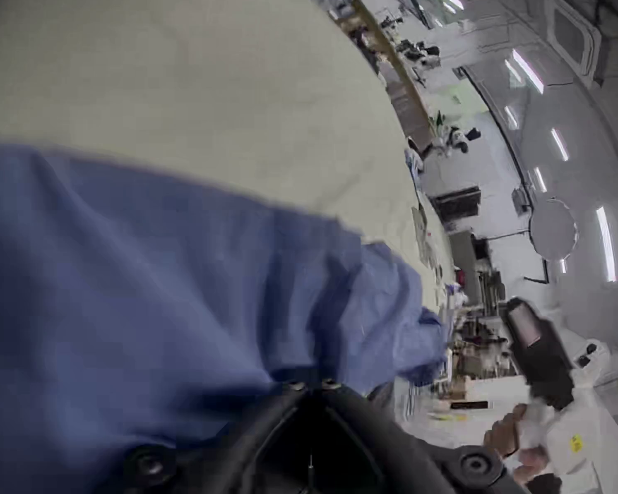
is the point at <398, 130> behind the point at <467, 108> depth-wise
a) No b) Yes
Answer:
a
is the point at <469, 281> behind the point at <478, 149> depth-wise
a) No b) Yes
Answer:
a
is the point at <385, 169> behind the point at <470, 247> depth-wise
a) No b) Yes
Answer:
a
